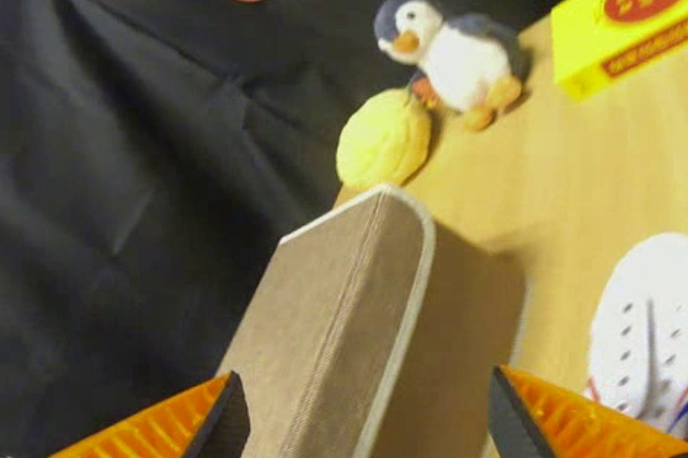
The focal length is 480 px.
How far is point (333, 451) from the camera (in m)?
0.240
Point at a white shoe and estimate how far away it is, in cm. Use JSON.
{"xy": [661, 320], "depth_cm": 22.9}
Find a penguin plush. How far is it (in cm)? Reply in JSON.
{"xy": [467, 54], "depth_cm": 57.3}
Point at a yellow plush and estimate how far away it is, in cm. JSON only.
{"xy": [383, 146], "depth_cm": 66.5}
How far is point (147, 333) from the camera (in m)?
0.929
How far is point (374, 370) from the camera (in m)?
0.278
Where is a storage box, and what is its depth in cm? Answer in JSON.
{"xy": [383, 316], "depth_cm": 29.8}
